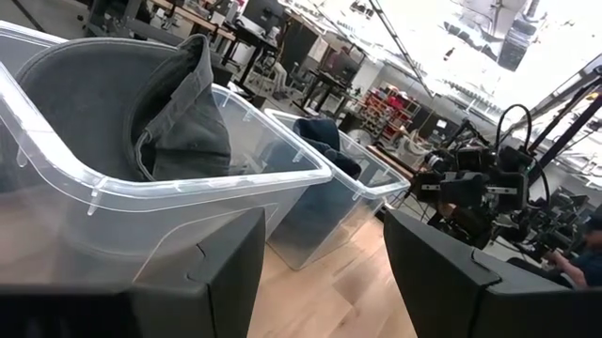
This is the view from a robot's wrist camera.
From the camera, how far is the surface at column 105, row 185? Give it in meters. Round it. 0.13
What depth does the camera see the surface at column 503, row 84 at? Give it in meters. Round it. 4.62
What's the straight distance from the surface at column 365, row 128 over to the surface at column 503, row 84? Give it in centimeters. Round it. 221
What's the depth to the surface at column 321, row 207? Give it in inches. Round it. 14
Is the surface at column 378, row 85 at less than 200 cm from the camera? no
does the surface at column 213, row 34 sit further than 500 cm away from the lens no
